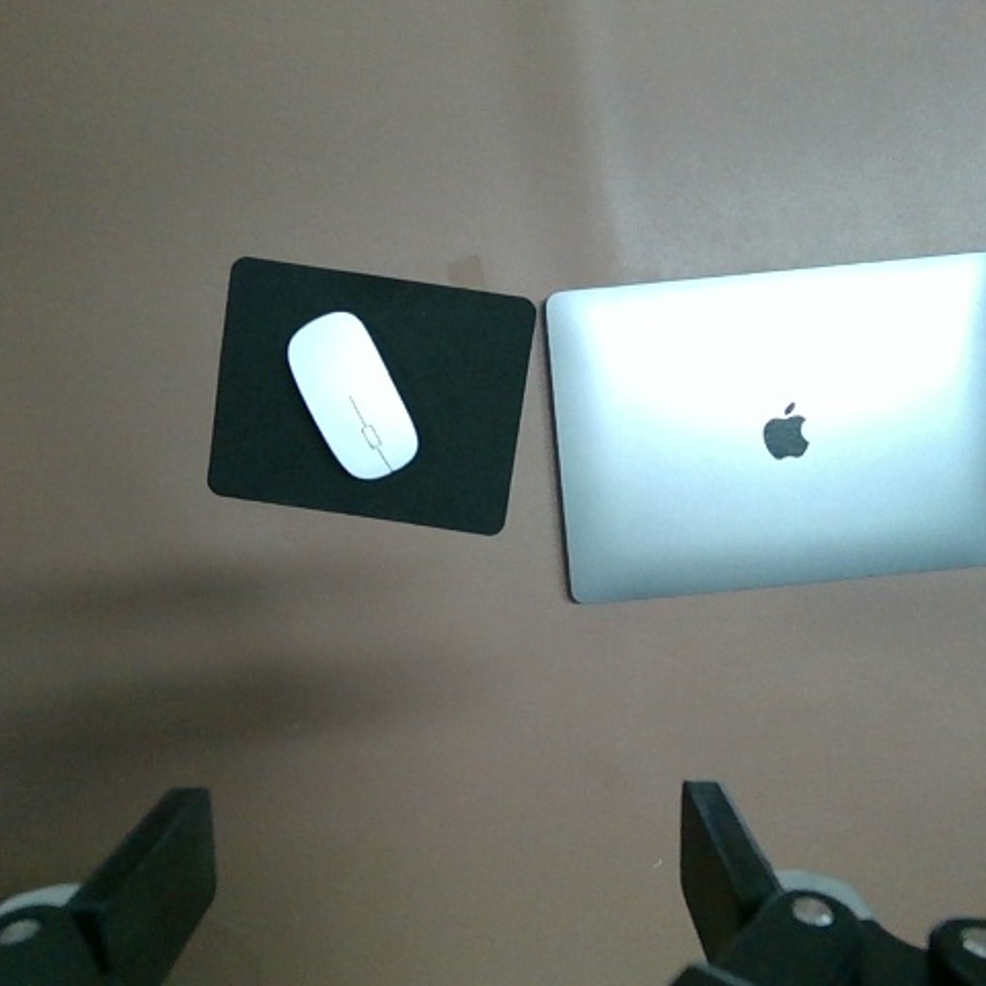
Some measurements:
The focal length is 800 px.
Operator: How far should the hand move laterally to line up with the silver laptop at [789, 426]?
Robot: 20.4 centimetres right.
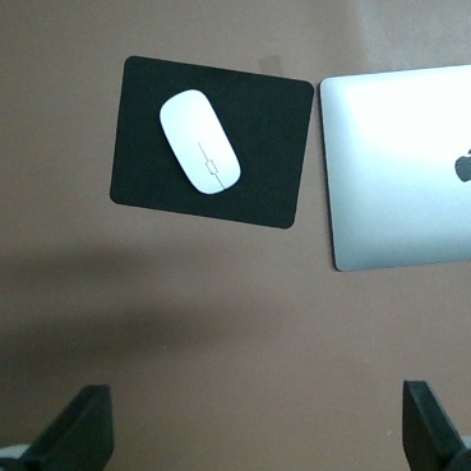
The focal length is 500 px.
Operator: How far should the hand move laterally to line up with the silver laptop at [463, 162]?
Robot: 19.7 centimetres right.
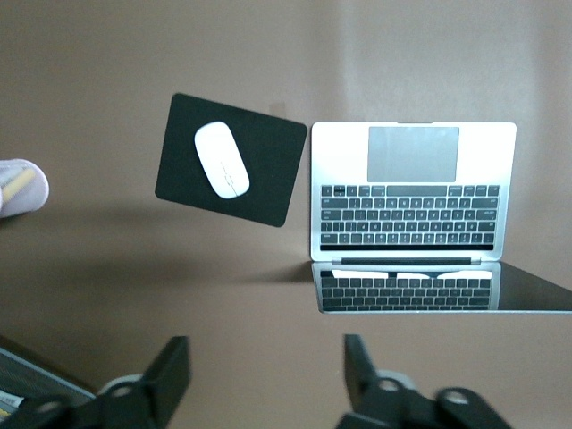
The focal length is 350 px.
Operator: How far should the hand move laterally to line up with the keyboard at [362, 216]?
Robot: 12.3 centimetres right.
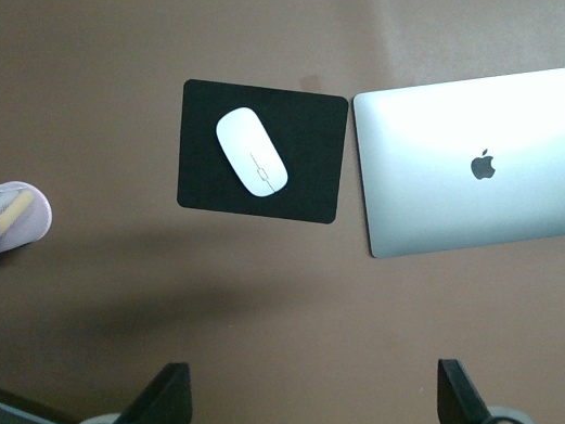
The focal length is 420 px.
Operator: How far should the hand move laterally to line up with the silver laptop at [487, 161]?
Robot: 19.3 centimetres right.
